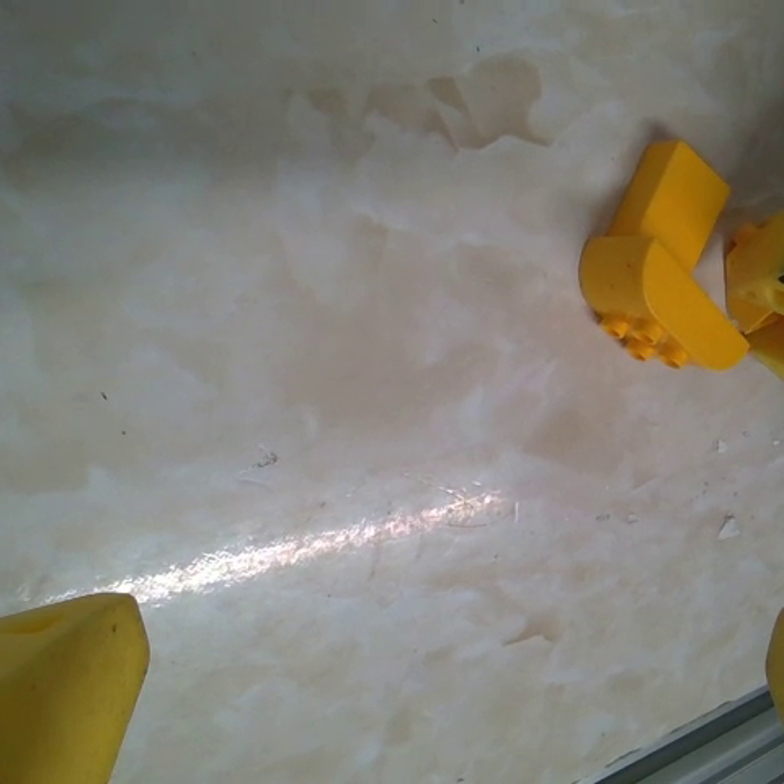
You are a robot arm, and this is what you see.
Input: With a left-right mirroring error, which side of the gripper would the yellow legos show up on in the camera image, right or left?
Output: left
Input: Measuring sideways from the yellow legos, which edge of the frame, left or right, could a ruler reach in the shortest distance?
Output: right
